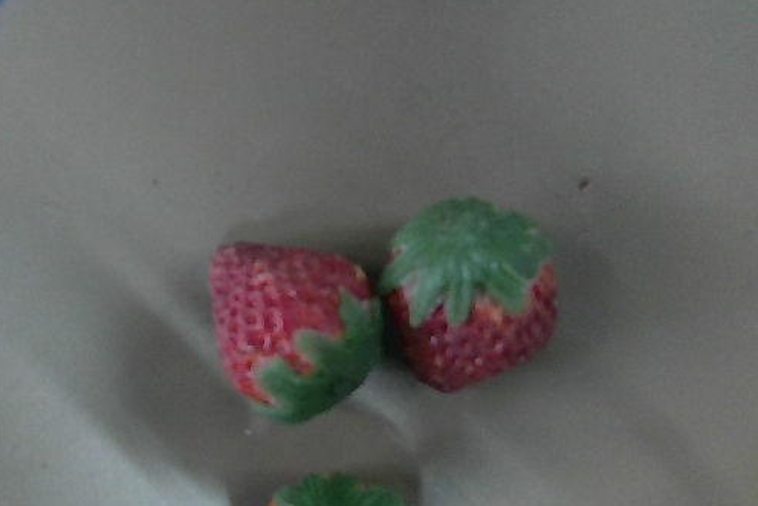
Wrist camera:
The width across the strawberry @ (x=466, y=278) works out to 2.9 centimetres.
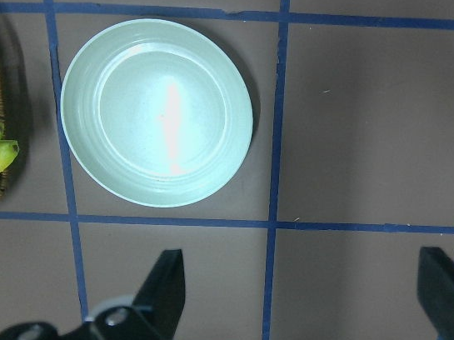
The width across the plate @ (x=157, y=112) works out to 19.8 centimetres.
